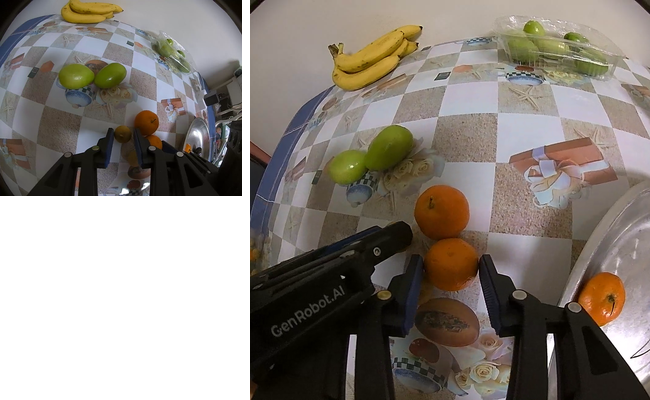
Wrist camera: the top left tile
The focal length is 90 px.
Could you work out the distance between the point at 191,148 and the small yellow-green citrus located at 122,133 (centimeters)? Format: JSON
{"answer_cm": 23.4}
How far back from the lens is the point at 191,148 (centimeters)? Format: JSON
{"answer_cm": 19.5}
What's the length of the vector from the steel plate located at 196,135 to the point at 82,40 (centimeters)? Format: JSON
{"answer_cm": 41.6}
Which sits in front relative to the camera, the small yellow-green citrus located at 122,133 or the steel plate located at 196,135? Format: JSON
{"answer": "small yellow-green citrus"}
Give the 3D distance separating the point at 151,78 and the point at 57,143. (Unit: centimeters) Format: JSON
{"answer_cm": 21.6}
